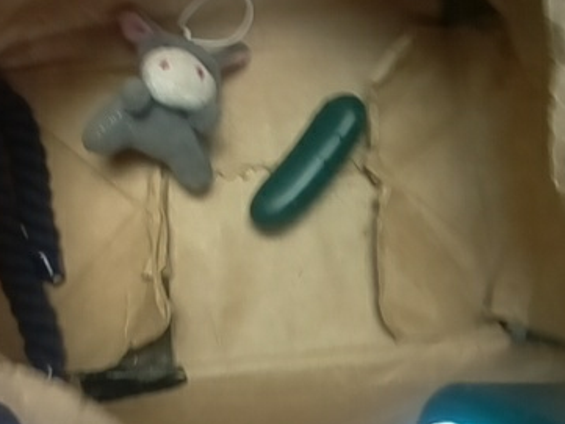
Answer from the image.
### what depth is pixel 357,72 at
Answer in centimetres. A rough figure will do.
approx. 27 cm

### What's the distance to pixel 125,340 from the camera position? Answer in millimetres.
approx. 234 mm

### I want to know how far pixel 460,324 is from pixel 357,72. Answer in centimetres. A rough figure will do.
approx. 13 cm

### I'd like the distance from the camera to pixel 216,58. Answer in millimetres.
approx. 249 mm

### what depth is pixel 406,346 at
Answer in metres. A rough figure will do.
approx. 0.25 m

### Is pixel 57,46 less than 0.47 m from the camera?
yep

